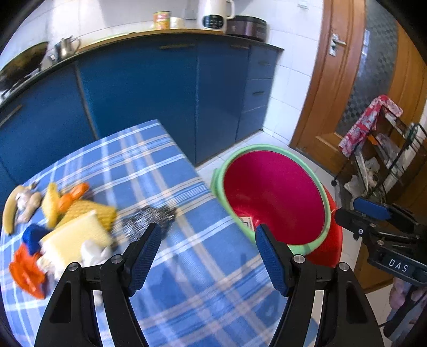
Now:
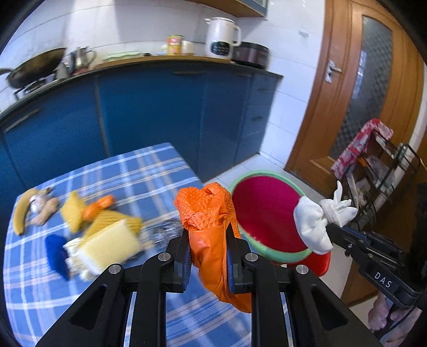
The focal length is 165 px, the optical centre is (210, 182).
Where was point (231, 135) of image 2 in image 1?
[230, 111]
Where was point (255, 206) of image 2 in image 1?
[256, 186]
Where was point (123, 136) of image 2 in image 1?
[111, 119]
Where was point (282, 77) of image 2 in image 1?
[283, 50]
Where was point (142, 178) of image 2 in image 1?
[122, 161]
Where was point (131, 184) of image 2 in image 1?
[110, 169]
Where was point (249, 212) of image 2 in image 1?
[249, 192]
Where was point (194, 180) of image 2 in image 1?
[179, 158]
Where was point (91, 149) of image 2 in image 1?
[78, 136]
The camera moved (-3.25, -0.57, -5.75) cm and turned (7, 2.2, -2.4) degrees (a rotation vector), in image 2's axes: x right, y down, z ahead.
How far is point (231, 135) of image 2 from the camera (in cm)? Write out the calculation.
Match in image 1: (230, 111)
Lens distortion: too large to triangulate
Estimated depth ≈ 103.9 cm
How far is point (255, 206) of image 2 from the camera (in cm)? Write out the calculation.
Match in image 1: (256, 186)
Lens distortion: small
Corrected for the turn = (256, 186) rotated by (-7, -2.2, 2.4) degrees = (249, 208)
Shift in x = 249 - 255 = -6 px, too small to triangulate
Estimated depth ≈ 49.3 cm
